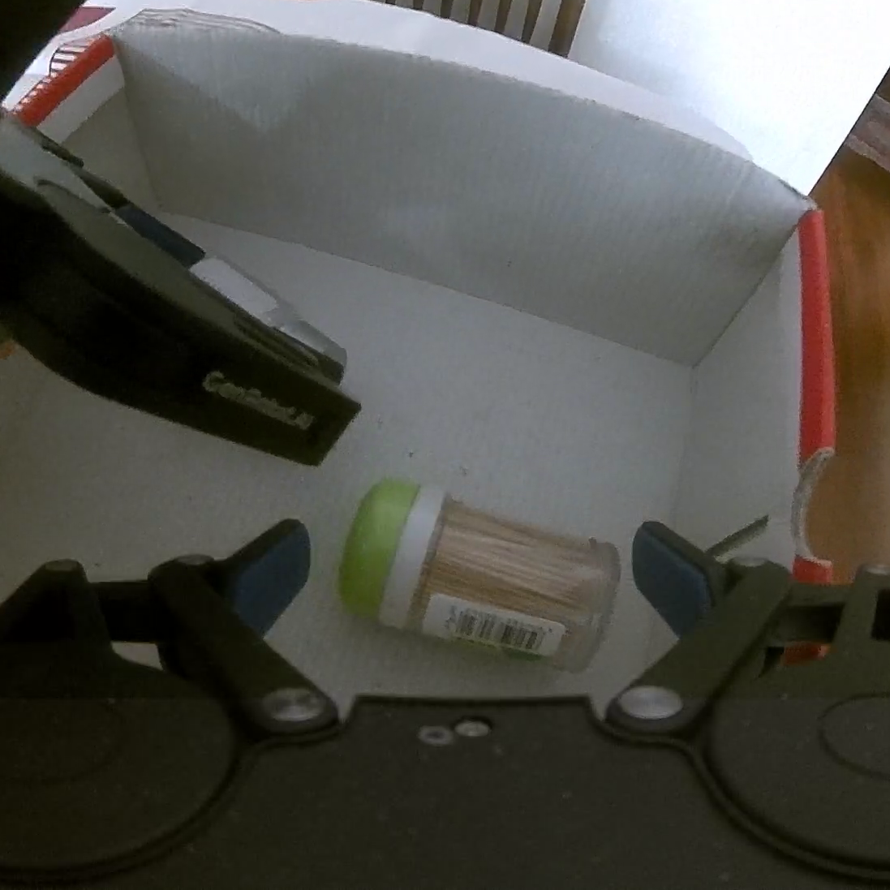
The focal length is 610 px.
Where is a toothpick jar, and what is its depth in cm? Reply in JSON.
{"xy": [478, 581], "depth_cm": 16.7}
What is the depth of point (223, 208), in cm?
26.1
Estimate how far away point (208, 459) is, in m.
0.22
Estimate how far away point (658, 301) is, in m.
0.24
